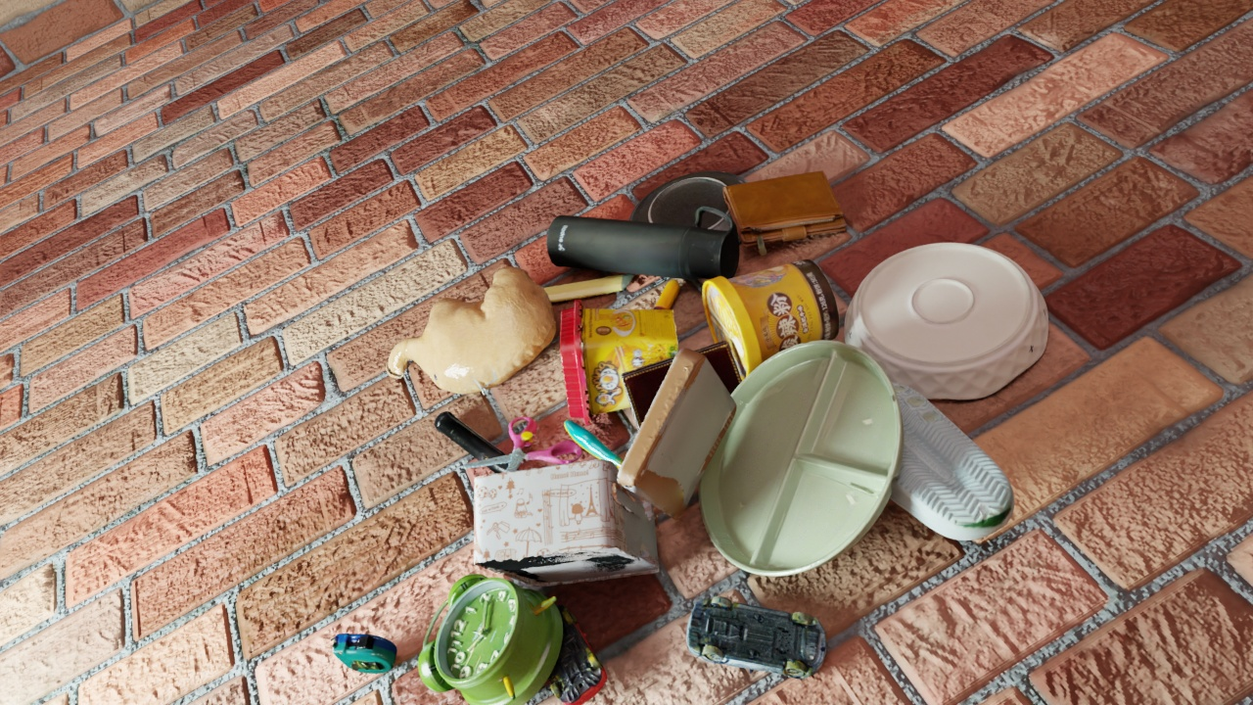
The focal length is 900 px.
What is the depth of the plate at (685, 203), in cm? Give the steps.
Endpoints: (632, 214), (732, 224)
Real size ≈ 13.3 cm
Apparent size = sqrt((732 - 632)^2 + (224 - 214)^2) = 100 px
Distance from the camera = focal length * real size / apparent size = 900 * 13.3 / 100 = 119.7 cm
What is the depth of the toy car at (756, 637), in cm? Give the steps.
Endpoints: (688, 624), (825, 651)
Real size ≈ 12.2 cm
Apparent size = sqrt((825 - 688)^2 + (651 - 624)^2) = 140 px
Distance from the camera = focal length * real size / apparent size = 900 * 12.2 / 140 = 78.4 cm
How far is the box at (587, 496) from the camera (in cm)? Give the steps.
Endpoints: (475, 562), (734, 404)
Real size ≈ 27.6 cm
Apparent size = sqrt((734 - 475)^2 + (562 - 404)^2) = 303 px
Distance from the camera = focal length * real size / apparent size = 900 * 27.6 / 303 = 82.0 cm
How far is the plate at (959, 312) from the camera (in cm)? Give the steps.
Endpoints: (844, 321), (1049, 321)
Real size ≈ 21.5 cm
Apparent size = 1049 - 844 = 205 px
Distance from the camera = focal length * real size / apparent size = 900 * 21.5 / 205 = 94.4 cm
